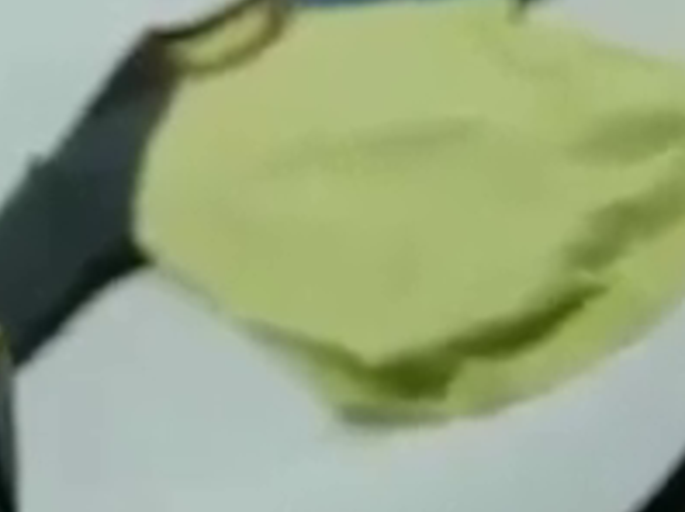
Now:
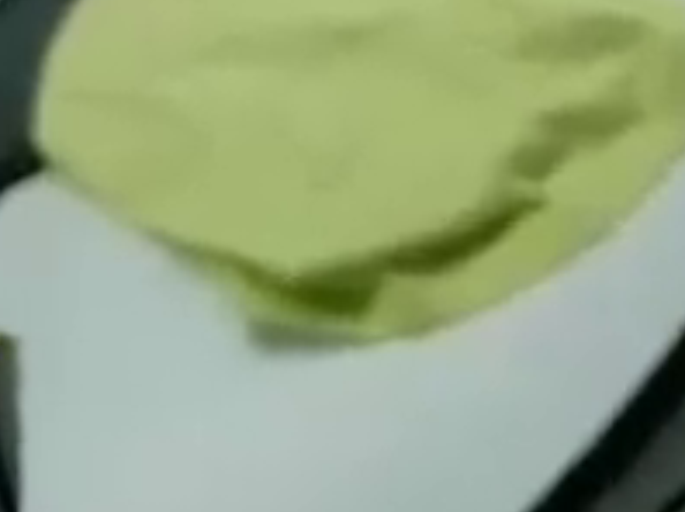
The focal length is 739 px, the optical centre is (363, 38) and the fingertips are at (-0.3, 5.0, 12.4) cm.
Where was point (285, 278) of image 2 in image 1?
[368, 363]
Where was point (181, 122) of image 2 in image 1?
[271, 221]
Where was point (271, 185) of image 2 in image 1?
[353, 277]
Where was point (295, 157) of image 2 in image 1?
[375, 251]
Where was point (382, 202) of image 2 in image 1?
[455, 291]
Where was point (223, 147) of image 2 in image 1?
[309, 243]
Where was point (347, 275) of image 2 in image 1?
[424, 359]
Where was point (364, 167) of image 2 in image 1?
[438, 259]
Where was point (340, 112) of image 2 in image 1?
[416, 209]
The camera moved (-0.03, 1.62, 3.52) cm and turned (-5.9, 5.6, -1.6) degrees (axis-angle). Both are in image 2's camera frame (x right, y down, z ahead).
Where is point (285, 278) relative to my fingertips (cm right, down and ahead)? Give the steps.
Match in image 1: (368, 363)
Lens distortion: too large to triangulate
Estimated depth ≈ 27.3 cm
Right of the camera ≈ -3.0 cm
Down from the camera ≈ 9.2 cm
From the fingertips = (right, down, depth) − fingertips = (-3.0, 9.2, 27.3) − (-0.3, 5.0, 12.4) = (-2.7, 4.2, 14.9) cm
Is that point where the fingertips would close? no
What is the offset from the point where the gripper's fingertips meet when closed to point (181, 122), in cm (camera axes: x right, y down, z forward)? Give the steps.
Match in image 1: (271, 221)
Lens distortion: too large to triangulate
Estimated depth ≈ 36.3 cm
Right of the camera ≈ -9.2 cm
Down from the camera ≈ 4.2 cm
From the fingertips = (right, down, depth) − fingertips = (-9.2, 4.2, 36.3) − (-0.3, 5.0, 12.4) = (-8.9, -0.8, 23.9) cm
Is that point where the fingertips would close? no
